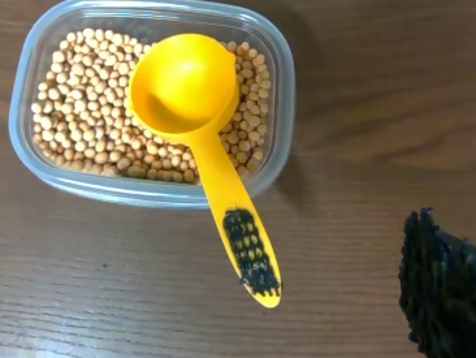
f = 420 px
Depth-wise, along the approach, the bowl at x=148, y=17 lies in front of the fingers by 19.1 centimetres.
To grasp the bowl, the jaws have to slide left.
For the fingertips to be even with the yellow scoop, the arm must advance 17.8 centimetres.
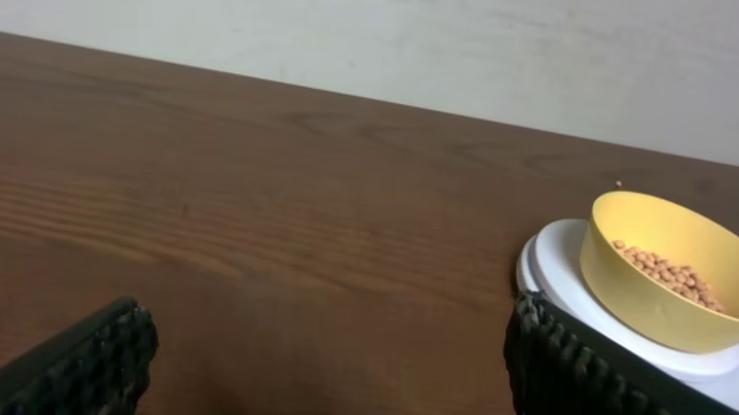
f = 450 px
Depth-wise, along the approach, the scale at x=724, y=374 lies in front of the fingers by 12.4 centimetres.
To grasp the scale, the jaws have to slide right.
For the fingertips to be even with the small round pale yellow bowl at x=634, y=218, the arm must advance 22.0 centimetres.
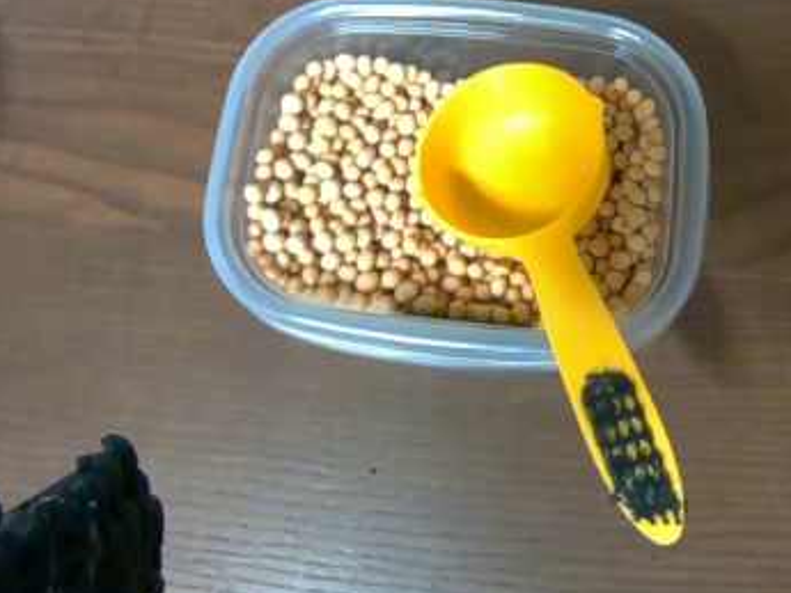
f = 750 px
Depth-wise, along the approach, the yellow scoop lies in front of the fingers by 17.9 centimetres.
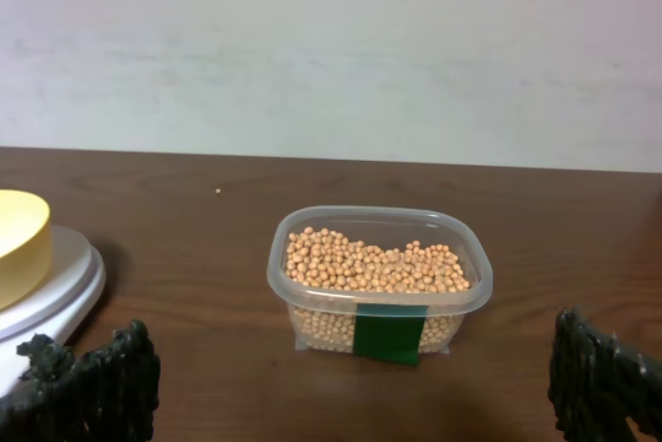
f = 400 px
Depth-wise, along the approach, the white scale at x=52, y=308 lies in front of the fingers by 15.5 centimetres.
